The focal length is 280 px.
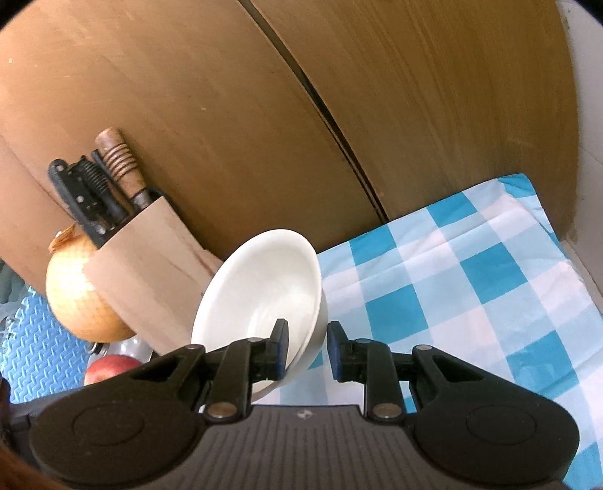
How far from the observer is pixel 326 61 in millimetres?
217

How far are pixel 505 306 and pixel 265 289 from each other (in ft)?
0.697

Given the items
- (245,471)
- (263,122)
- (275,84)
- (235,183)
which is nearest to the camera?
(245,471)

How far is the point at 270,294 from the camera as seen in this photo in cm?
19.1

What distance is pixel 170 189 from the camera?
0.308 meters

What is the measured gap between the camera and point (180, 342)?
0.264m

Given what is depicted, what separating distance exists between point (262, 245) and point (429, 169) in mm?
235

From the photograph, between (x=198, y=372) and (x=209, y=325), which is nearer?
(x=198, y=372)

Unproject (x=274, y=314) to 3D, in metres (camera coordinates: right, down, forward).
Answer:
(-0.019, 0.036, 0.184)

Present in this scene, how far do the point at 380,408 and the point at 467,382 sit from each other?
27 millimetres

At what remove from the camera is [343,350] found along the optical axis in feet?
0.331

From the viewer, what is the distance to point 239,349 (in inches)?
3.50

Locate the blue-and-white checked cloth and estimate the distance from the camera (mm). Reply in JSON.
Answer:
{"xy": [471, 287], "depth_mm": 238}

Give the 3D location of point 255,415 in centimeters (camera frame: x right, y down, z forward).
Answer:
(-1.1, 3.4, 5.4)

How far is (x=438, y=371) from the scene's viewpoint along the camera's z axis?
0.070 meters

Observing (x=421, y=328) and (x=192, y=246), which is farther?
(x=192, y=246)

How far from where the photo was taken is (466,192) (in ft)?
1.024
